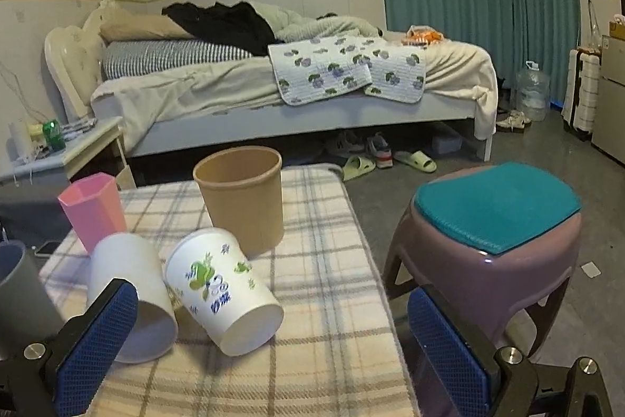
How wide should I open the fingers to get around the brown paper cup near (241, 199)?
0.076 m
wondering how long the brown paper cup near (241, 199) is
0.115 m
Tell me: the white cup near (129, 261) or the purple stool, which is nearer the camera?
The white cup
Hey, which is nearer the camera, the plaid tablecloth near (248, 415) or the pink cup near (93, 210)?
The plaid tablecloth
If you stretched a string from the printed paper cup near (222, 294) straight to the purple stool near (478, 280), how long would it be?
0.313 m
